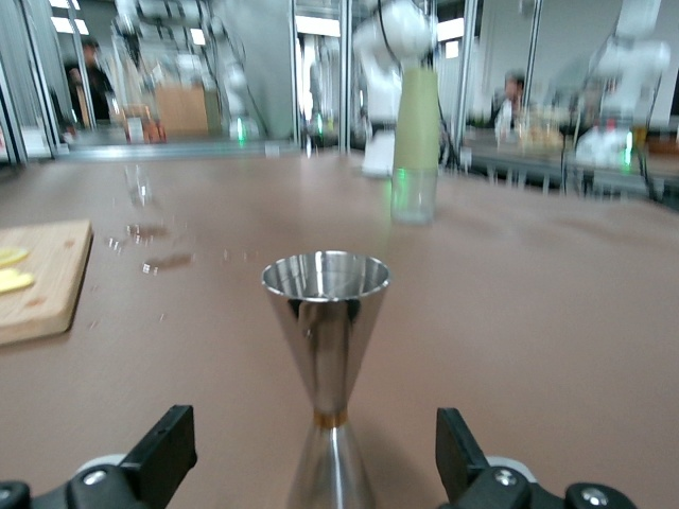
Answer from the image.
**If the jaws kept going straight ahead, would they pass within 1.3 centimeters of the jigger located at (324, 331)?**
No

